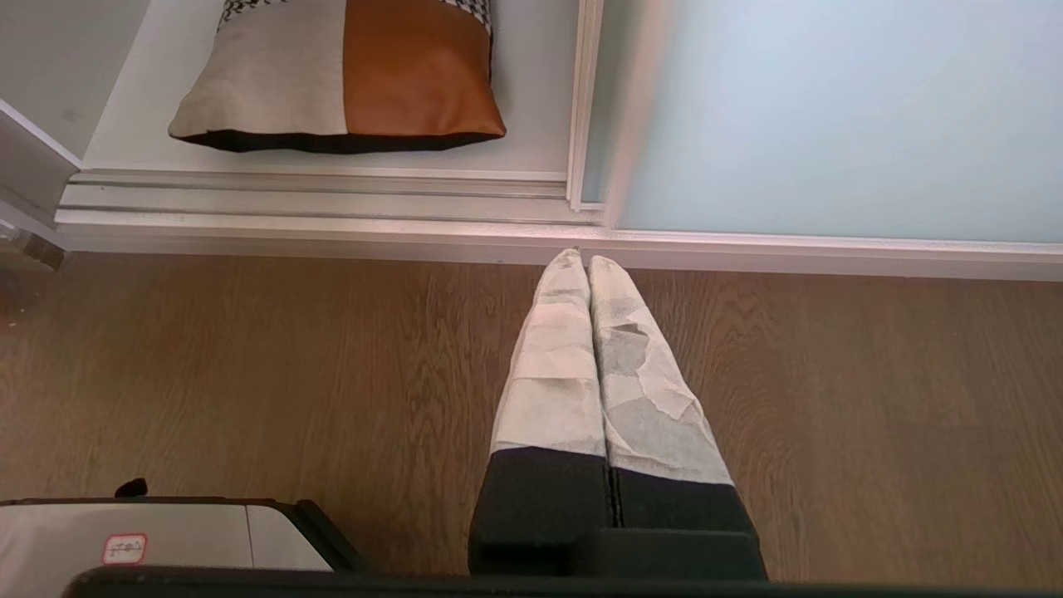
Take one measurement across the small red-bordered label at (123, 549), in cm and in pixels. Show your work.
True span ≈ 3.4 cm
Edge pixels: (103, 549), (145, 549)
Apparent span = 145 - 103 = 42 px
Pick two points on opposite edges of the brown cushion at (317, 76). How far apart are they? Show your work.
True span ≈ 36.5 cm
Edge pixels: (200, 76), (489, 76)
Apparent span = 489 - 200 = 289 px
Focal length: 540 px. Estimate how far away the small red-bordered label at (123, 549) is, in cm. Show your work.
Distance = focal length · true span / apparent span = 540 · 3.4 / 42 = 43.7 cm
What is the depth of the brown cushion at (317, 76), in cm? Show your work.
Distance = focal length · true span / apparent span = 540 · 36.5 / 289 = 68.2 cm
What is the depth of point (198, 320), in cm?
76.5
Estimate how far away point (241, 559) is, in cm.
42.7
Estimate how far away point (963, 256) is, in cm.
74.7
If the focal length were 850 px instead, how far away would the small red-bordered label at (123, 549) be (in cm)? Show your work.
Distance = focal length · true span / apparent span = 850 · 3.4 / 42 = 68.8 cm
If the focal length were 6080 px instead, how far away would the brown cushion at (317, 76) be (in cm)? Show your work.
Distance = focal length · true span / apparent span = 6080 · 36.5 / 289 = 767.9 cm
